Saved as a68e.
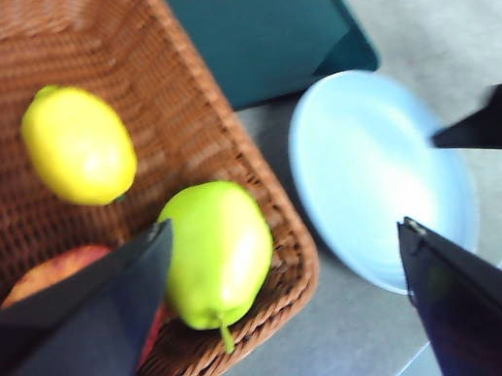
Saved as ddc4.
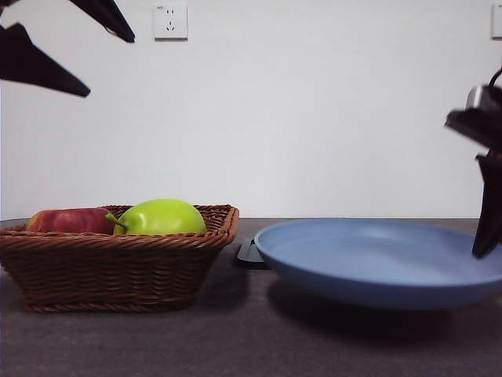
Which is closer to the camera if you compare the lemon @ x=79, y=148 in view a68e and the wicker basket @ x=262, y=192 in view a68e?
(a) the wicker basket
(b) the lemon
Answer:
(b)
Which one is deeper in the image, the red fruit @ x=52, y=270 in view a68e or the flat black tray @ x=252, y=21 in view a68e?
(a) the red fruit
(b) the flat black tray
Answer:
(b)
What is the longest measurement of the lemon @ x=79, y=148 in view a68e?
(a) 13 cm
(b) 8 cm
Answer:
(b)
